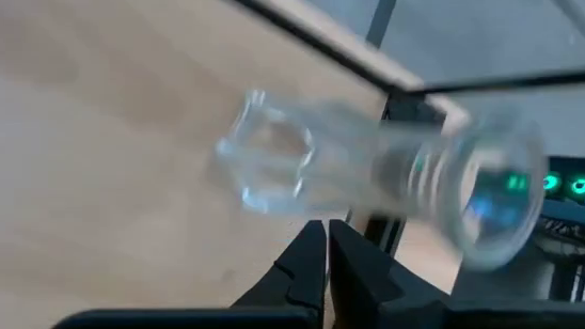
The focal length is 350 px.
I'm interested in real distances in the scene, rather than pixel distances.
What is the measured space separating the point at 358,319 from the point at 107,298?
0.138m

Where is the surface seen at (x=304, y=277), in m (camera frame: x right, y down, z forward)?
(0.002, 0.022, 0.067)

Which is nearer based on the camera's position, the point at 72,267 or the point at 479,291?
the point at 72,267

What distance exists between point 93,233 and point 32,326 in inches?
1.83

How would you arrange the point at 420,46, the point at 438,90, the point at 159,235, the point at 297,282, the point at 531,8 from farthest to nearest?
the point at 531,8
the point at 420,46
the point at 438,90
the point at 159,235
the point at 297,282

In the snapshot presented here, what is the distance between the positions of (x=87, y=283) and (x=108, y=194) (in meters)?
0.042

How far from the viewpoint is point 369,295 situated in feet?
0.198

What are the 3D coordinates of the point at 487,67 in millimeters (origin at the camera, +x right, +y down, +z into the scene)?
(908, -449, 1616)

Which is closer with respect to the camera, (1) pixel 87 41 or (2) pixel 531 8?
(1) pixel 87 41

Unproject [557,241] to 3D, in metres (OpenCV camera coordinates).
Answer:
(1.344, 0.392, 1.722)

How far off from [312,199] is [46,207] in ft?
0.426

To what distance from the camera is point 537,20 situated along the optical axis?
5.780ft

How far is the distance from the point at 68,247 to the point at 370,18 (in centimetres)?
133.8

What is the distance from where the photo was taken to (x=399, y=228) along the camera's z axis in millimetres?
276

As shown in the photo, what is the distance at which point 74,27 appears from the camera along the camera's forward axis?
0.143 meters

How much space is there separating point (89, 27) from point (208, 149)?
0.071 meters

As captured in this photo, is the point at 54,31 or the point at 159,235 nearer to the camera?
the point at 54,31

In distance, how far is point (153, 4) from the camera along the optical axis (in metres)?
0.155

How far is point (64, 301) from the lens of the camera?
0.499 feet

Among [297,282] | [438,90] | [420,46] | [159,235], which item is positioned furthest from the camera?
[420,46]

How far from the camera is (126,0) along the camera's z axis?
151mm

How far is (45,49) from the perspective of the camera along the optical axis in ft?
0.458

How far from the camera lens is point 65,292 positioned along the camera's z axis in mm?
152
